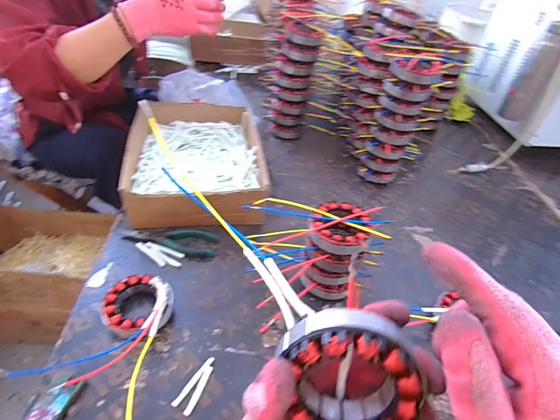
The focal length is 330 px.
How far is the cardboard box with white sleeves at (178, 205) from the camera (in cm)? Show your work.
Opposite edges: (120, 173), (269, 173)
Physical size across the view ≈ 30.5 cm
Size in the image = 269 − 120 = 149 px
Depth = focal length × physical size ÷ size in the image = 330 × 30.5 ÷ 149 = 67.6 cm
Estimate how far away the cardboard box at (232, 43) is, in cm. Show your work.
Opposite edges: (189, 40), (265, 44)
Physical size across the view ≈ 27.7 cm
Size in the image = √((265 − 189)² + (44 − 40)²) = 76 px
Depth = focal length × physical size ÷ size in the image = 330 × 27.7 ÷ 76 = 120.3 cm
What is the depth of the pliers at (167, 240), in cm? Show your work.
Opposite edges: (124, 234), (216, 244)
Physical size across the view ≈ 15.6 cm
Size in the image = √((216 − 124)² + (244 − 234)²) = 93 px
Depth = focal length × physical size ÷ size in the image = 330 × 15.6 ÷ 93 = 55.4 cm
